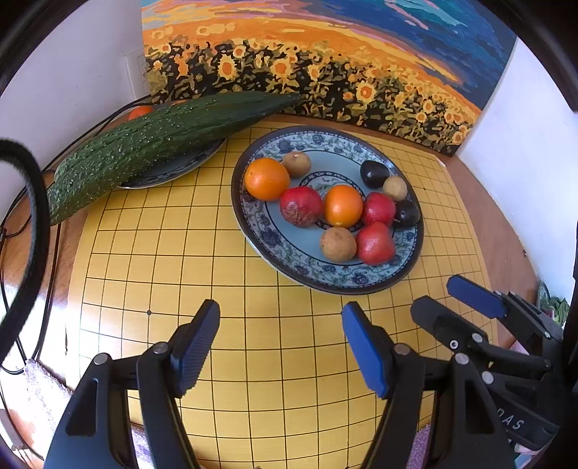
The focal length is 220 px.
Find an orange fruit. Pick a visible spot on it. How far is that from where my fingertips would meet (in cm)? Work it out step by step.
Where the fingertips would meet: pixel (279, 303), depth ≈ 13.1 cm
Orange fruit: pixel (267, 179), depth ≈ 15.3 cm
Forward = object depth - fingertip depth = 15.3 - 13.1 = 2.2 cm
Right of the fingertips ≈ -0.8 cm
Down from the fingertips ≈ -8.2 cm
Distance = sqrt(forward^2 + right^2 + down^2) = sqrt(2.2^2 + (-0.8)^2 + (-8.2)^2) = 8.5 cm
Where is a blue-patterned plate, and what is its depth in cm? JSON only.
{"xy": [289, 248], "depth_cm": 16.1}
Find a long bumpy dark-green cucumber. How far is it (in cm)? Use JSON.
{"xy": [117, 155], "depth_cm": 12.8}
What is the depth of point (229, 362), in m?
0.130
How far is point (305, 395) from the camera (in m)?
0.126
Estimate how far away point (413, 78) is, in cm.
18.4
